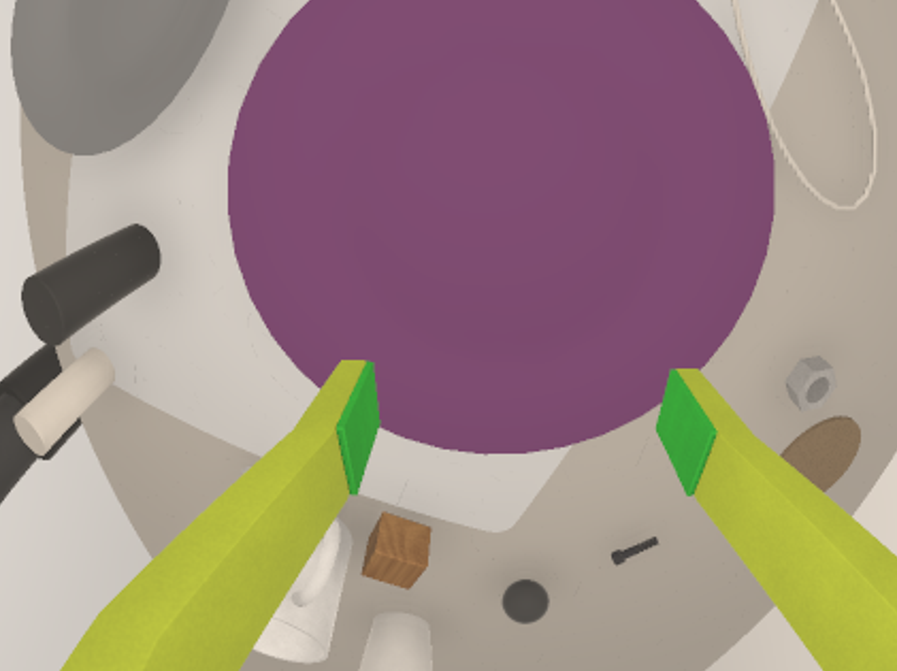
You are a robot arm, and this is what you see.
finger alignment to the cube	left by 7.5 centimeters; down by 19.1 centimeters
lateral correction for the ball	right
fingertip offset to the plate seen at <143, 7>	left by 19.2 centimeters; up by 15.5 centimeters; forward by 11.1 centimeters
TCP line-up move for the bolt	right by 9.6 centimeters; down by 24.0 centimeters
